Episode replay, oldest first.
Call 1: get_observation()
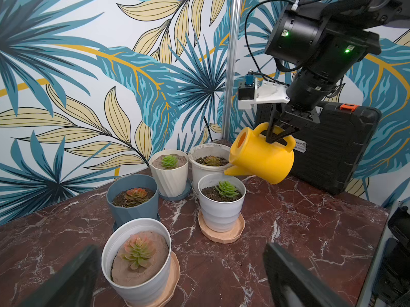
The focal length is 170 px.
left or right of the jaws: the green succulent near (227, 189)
right
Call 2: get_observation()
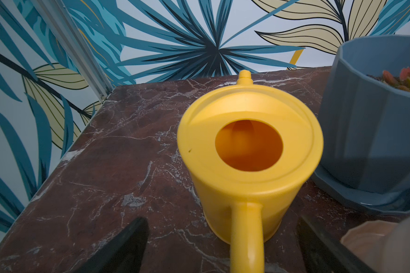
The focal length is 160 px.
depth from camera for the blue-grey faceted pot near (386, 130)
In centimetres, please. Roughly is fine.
12cm
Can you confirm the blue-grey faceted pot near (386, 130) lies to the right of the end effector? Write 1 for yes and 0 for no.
1
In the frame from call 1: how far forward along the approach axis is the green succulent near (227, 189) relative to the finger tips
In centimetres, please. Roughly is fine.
32cm
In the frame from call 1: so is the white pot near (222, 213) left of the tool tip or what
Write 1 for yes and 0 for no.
0
